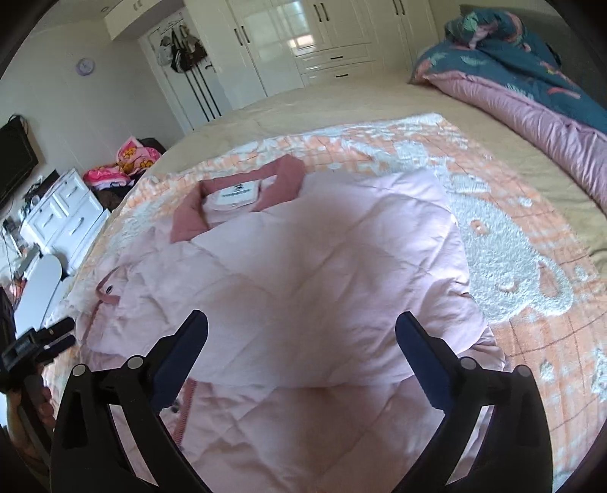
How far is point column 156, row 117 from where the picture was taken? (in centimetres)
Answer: 217.8 centimeters.
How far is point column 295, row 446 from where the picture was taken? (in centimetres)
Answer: 11.4 centimeters.
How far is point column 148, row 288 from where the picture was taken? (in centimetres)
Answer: 21.9 centimeters.
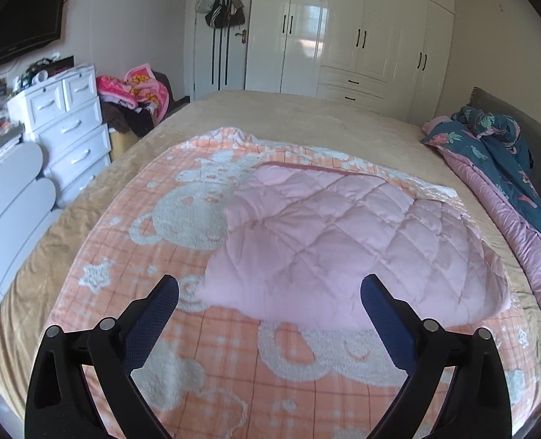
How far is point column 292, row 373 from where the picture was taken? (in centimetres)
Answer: 23.0 centimeters.
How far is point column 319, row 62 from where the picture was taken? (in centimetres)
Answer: 196.5 centimeters.
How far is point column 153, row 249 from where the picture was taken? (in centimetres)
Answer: 34.1 centimeters.
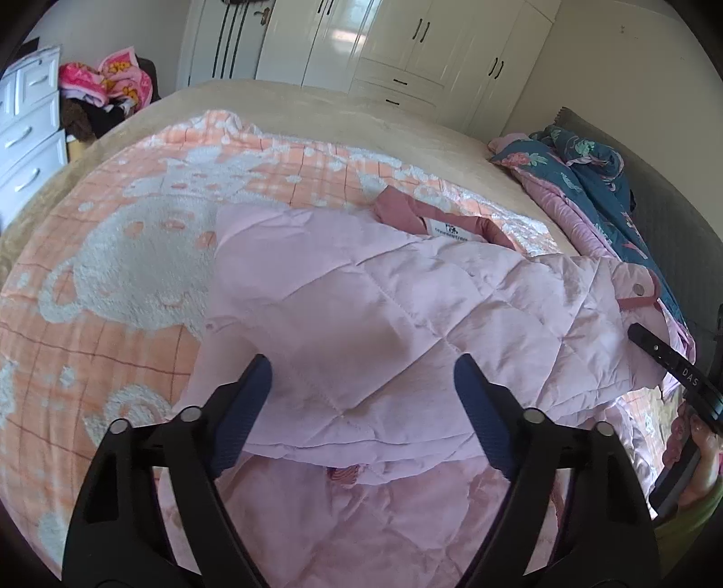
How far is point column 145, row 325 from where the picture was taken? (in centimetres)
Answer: 17.6 centimeters.
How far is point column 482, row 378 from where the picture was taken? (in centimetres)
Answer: 8.8 centimeters.
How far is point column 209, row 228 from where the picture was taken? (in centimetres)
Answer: 27.0 centimeters.
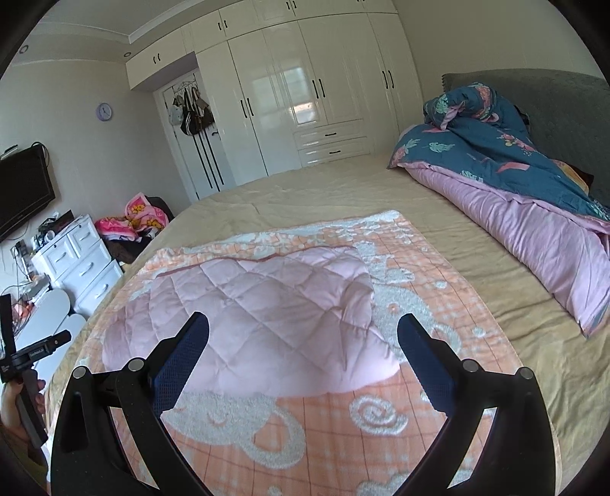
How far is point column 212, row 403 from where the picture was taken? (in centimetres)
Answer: 28.1 centimeters.
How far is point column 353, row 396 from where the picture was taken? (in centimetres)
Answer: 27.4 centimeters.
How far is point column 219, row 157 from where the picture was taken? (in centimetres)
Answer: 292.0 centimeters.
